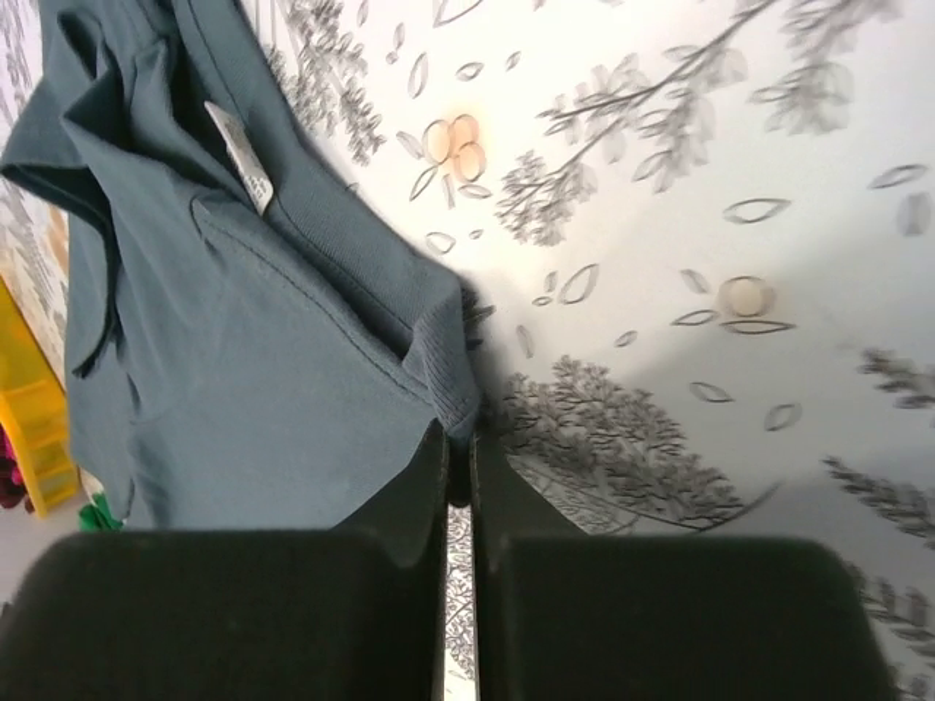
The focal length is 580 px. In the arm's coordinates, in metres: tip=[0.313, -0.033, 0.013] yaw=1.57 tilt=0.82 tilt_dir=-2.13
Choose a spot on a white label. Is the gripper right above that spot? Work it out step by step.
White label: at (257, 183)
Where the gripper would land: (470, 426)
Gap right in the picture ≈ -0.080 m
Gap up in the picture ≈ 0.054 m
Picture right, in the arm's axes = (cos(yaw), sin(yaw)) = (cos(1.57), sin(1.57)) = (0.001, 1.000)
Picture up, in the arm's axes = (-sin(yaw), cos(yaw)) = (-1.000, 0.001)
Move = gap right × picture right + gap up × picture up = -0.080 × (0.001, 1.000) + 0.054 × (-1.000, 0.001) = (-0.054, -0.080) m
Target = tip + move = (0.313, -0.033) + (-0.054, -0.080) = (0.259, -0.113) m
Distance to move = √((-0.054)² + (-0.080)²) = 0.097 m
Lined up (within 0.02 m)? 0.097 ≥ 0.02, so no
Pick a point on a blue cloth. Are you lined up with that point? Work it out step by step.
Blue cloth: at (265, 364)
Where the gripper would land: (470, 426)
Gap right in the picture ≈ -0.097 m
Gap up in the picture ≈ -0.014 m (as if seen from straight overhead; perspective puts the point's pixel above the landing spot)
Picture right, in the arm's axes = (cos(yaw), sin(yaw)) = (cos(1.57), sin(1.57)) = (0.001, 1.000)
Picture up, in the arm's axes = (-sin(yaw), cos(yaw)) = (-1.000, 0.001)
Move = gap right × picture right + gap up × picture up = -0.097 × (0.001, 1.000) + (-0.014) × (-1.000, 0.001) = (0.014, -0.097) m
Target = tip + move = (0.313, -0.033) + (0.014, -0.097) = (0.327, -0.130) m
Distance to move = √(0.014² + (-0.097)²) = 0.098 m
Lined up (within 0.02 m)? 0.098 ≥ 0.02, so no
